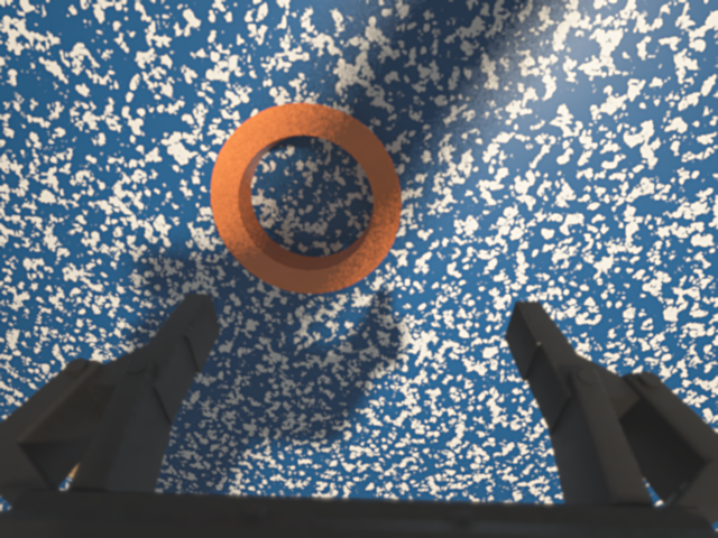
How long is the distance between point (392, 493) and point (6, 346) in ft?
1.06

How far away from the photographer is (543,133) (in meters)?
0.21

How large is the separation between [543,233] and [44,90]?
1.004ft

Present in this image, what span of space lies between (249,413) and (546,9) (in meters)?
0.32

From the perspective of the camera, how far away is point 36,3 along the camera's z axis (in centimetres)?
20.0

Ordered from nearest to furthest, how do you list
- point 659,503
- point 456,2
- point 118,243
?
point 456,2
point 118,243
point 659,503

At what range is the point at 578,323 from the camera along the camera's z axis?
0.838ft

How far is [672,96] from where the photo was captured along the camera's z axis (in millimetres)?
204

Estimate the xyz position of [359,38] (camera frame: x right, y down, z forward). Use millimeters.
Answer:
(0, -122, 200)

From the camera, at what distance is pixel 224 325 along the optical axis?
0.27 m

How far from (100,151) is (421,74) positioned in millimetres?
194

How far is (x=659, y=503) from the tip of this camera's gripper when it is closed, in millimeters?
359

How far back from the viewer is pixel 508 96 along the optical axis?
207 mm

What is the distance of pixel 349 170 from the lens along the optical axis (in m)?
0.23

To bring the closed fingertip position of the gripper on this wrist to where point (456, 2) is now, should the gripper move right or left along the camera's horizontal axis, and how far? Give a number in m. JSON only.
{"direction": "right", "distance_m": 0.049}

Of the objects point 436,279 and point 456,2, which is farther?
point 436,279

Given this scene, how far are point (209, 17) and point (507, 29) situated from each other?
15.7 cm

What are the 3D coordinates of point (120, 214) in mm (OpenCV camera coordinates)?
(-152, -35, 240)

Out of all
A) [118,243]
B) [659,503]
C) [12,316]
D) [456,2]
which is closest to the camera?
[456,2]

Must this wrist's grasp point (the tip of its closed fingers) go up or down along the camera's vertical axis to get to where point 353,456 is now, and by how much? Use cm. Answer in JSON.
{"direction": "down", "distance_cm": 13.7}

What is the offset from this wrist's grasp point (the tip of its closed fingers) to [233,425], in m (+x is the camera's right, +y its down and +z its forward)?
(-0.101, 0.109, 0.174)

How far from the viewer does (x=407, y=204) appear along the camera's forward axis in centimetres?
23.1

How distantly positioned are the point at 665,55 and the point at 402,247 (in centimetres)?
17.1

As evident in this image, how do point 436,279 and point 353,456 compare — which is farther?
point 353,456

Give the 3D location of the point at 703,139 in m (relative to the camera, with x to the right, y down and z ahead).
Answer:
(0.194, -0.073, 0.211)

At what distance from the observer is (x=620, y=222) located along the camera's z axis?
0.23 m
